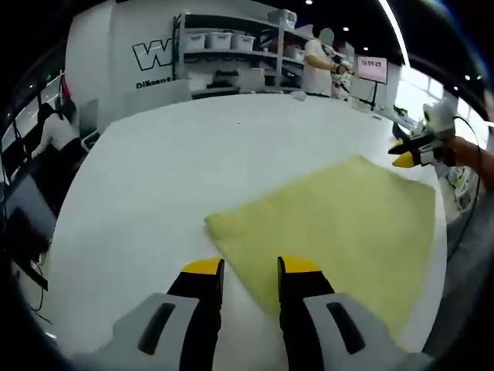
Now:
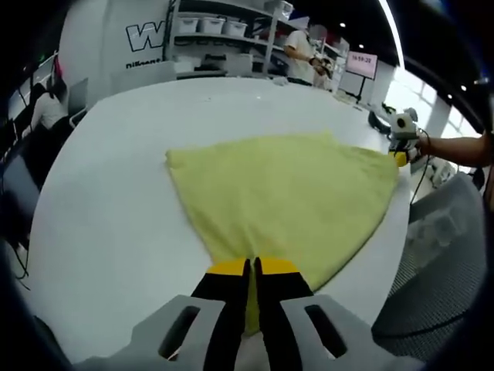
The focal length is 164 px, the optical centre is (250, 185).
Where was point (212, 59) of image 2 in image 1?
[223, 75]
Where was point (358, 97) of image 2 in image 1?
[372, 103]
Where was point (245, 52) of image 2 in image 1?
[256, 66]
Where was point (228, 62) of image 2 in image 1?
[240, 77]
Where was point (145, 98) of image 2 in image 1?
[161, 123]
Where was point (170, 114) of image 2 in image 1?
[195, 145]
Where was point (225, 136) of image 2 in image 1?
[273, 179]
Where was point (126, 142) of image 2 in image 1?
[148, 188]
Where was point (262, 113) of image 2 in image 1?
[300, 140]
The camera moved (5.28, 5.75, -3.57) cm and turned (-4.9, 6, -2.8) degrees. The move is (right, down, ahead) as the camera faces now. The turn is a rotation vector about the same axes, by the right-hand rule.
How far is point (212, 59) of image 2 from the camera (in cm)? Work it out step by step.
Match in image 1: (223, 75)
Lens distortion: too large to triangulate
Depth ≈ 209.2 cm
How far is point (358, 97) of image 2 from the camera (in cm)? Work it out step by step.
Match in image 1: (372, 103)
Lens distortion: too large to triangulate
Depth ≈ 163.8 cm
